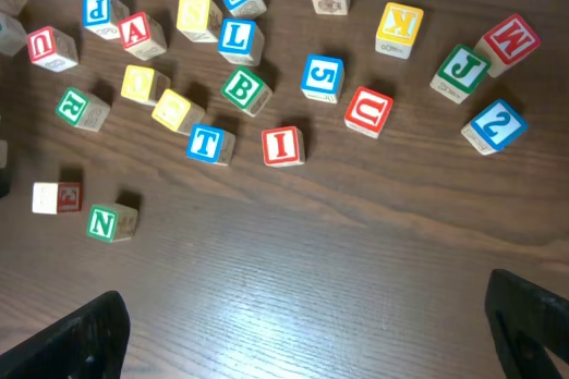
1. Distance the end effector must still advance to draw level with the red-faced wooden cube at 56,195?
23.1 cm or so.
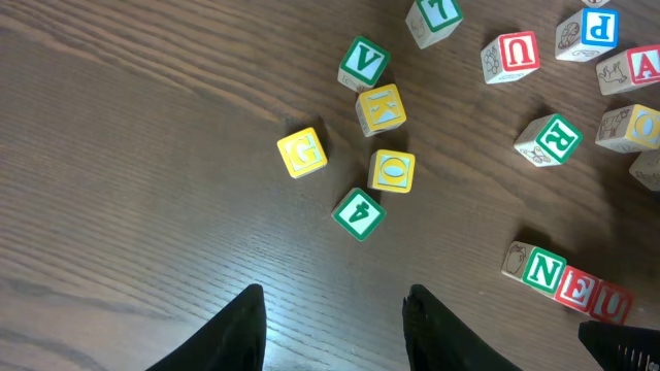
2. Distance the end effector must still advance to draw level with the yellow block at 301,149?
16.7 cm or so.
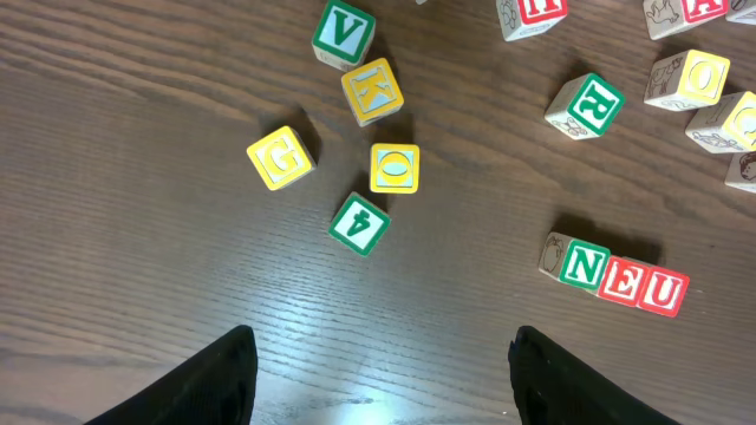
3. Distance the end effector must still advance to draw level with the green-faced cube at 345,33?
18.0 cm or so.
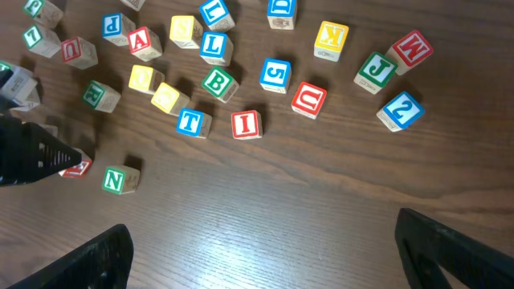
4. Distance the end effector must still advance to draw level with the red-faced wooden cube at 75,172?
23.5 cm or so.
